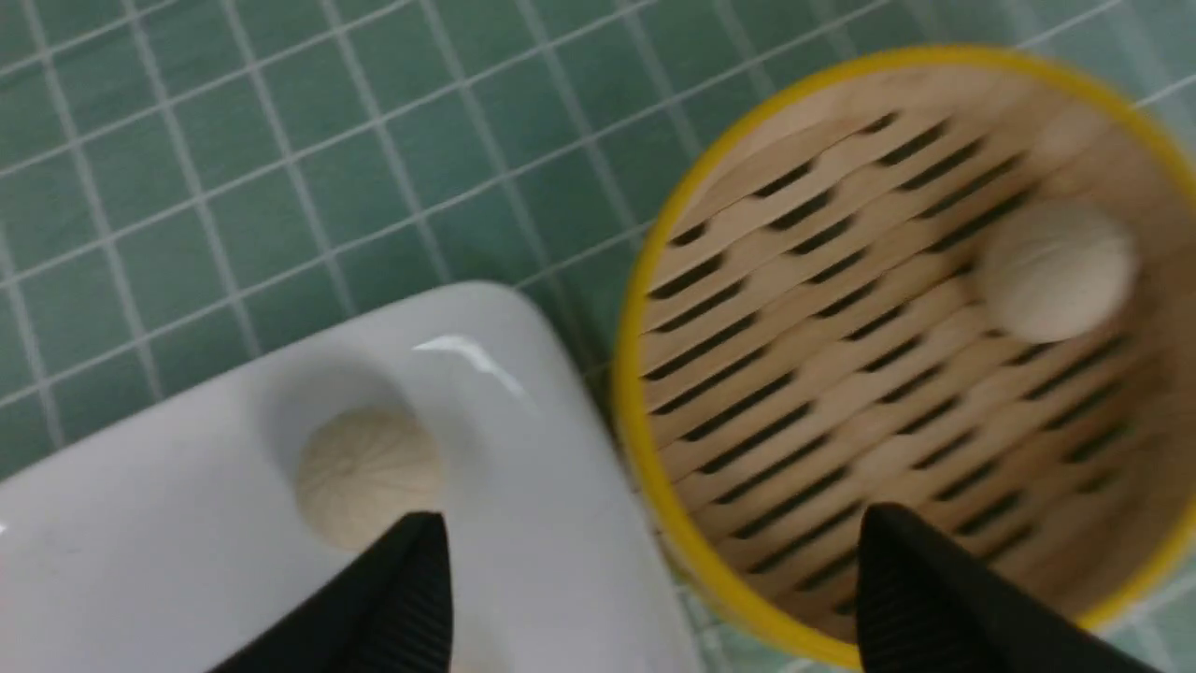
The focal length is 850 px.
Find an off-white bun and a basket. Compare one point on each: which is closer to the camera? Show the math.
Off-white bun: pixel (367, 479), depth ≈ 29.6 cm
Basket: pixel (828, 391), depth ≈ 32.9 cm
Comparison: 29.6 < 32.9
Closer to the camera: off-white bun
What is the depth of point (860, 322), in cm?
33.6
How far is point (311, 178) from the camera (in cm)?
36.9
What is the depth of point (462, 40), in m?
0.386
